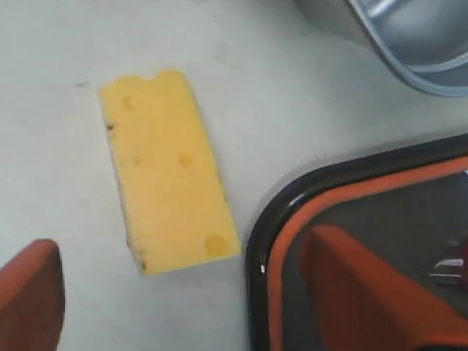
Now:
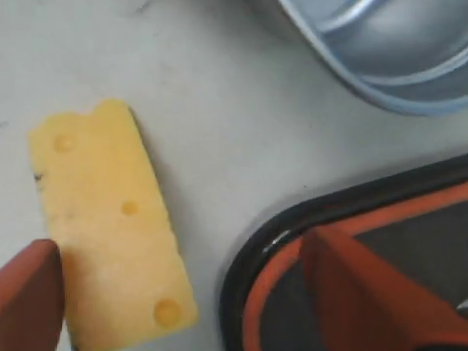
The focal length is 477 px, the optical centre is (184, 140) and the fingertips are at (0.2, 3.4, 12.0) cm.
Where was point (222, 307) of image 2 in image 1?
[251, 251]
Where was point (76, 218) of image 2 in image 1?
[142, 164]
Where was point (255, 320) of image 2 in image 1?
[279, 263]
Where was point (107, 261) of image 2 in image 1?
[166, 200]
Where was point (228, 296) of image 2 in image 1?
[256, 241]
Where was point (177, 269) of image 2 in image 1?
[223, 213]
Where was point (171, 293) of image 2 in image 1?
[219, 231]
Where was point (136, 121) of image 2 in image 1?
[191, 89]
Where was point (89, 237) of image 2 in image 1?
[152, 180]
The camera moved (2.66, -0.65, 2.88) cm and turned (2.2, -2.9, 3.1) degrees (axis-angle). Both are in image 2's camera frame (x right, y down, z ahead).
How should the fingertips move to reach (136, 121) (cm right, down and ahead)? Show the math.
Same point in image 1: (191, 89)
Lens distortion: small
Without the rotation = (191, 89) rotated by (-2.2, 2.9, -3.1) degrees = (213, 106)
Disparity in x = 213 − 136 = 77 px
Pixels from centre = 213 − 184 = 29 px
Depth = (focal length × move right − pixels from centre × move ahead) / disparity = (477 × 2.66 − 29 × 2.88) / 77 = (1268.82 − 83.52) / 77 = 1185.3 / 77 = 15.4 cm
Right of the camera = (x − centre x) × depth / focal length = (136 − 184) × 15.4 / 477 = -1.5 cm
Down from the camera = (y − centre y) × depth / focal length = (121 − 140) × 15.4 / 477 = -0.6 cm
Offset = (right, down, depth) − fingertips = (-1.5, -0.6, 15.4) − (0.2, 3.4, 12.0) = (-1.7, -4.0, 3.4) cm
Between the fingers? no
